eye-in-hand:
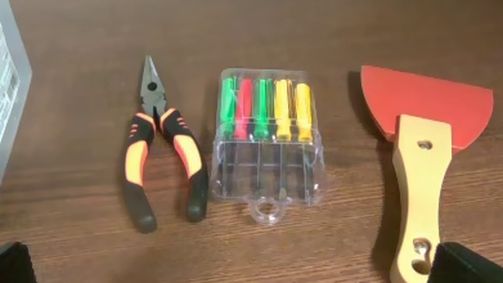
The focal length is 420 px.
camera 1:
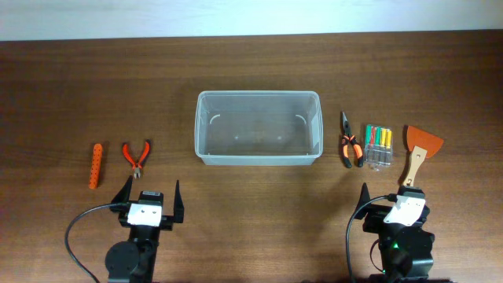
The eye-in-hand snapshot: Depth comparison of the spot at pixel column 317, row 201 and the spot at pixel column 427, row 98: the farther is the spot at pixel column 427, row 98.
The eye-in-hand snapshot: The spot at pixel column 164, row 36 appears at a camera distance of 39 cm.
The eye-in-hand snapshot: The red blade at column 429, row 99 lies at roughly 32 cm from the camera.
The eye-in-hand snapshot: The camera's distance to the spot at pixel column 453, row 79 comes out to 36 cm.
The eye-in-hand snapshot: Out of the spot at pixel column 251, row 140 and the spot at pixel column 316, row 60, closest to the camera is the spot at pixel column 251, row 140.
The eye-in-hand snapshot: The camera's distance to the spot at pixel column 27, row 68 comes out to 33 cm.
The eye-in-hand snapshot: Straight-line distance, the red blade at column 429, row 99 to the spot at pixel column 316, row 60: 10 cm.
